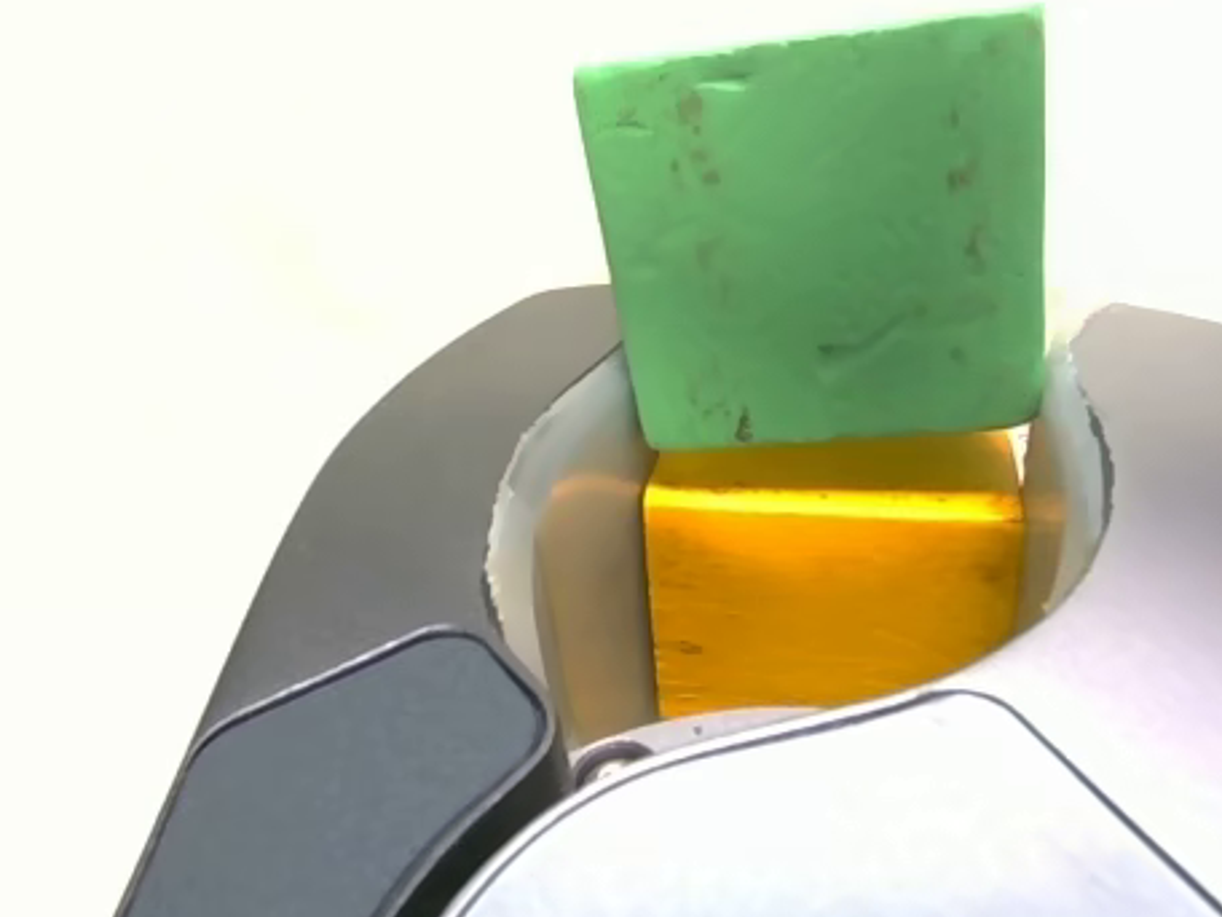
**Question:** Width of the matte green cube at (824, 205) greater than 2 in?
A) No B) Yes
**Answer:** A

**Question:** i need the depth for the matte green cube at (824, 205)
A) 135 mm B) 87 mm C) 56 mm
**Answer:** B

